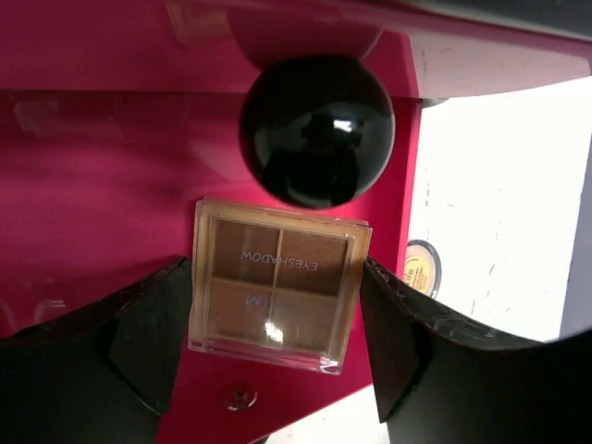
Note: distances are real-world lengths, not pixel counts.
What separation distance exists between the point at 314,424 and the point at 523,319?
0.282 m

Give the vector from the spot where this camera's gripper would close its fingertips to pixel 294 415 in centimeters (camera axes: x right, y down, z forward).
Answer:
(0.8, 6.6, 0.8)

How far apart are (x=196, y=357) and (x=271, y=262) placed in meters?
0.068

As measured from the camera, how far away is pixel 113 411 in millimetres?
82

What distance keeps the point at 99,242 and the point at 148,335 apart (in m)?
0.050

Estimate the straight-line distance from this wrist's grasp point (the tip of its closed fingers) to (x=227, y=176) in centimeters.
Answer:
4.3

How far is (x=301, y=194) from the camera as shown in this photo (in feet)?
0.229

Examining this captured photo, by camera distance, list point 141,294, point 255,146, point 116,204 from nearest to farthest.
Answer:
point 255,146
point 141,294
point 116,204

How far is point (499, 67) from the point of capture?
0.272 ft

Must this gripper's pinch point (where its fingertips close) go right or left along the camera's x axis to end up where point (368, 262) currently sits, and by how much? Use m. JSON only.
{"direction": "right", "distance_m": 0.035}

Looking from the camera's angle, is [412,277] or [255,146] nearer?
[255,146]

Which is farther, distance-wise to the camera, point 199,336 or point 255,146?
point 199,336

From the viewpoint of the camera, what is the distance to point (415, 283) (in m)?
0.277

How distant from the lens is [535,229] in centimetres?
39.9

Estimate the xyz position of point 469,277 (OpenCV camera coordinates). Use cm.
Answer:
(17.5, 5.1, 35.1)

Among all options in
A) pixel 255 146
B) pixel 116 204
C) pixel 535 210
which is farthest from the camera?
pixel 535 210

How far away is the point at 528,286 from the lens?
1.331 feet

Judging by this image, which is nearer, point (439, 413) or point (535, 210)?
point (439, 413)

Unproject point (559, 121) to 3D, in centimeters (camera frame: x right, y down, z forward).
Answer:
(30.0, -11.6, 39.9)

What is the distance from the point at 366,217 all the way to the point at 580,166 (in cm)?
40.6

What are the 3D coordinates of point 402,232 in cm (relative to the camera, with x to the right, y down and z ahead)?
(5.3, 0.3, 17.0)

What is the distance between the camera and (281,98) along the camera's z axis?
64 millimetres

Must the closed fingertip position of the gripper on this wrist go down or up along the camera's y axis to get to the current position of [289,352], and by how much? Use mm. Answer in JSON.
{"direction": "down", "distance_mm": 34}

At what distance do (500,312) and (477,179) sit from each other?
0.494 ft

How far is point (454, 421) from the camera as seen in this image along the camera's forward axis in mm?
66

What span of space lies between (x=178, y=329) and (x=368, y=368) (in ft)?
0.345

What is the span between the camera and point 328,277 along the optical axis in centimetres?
13.8
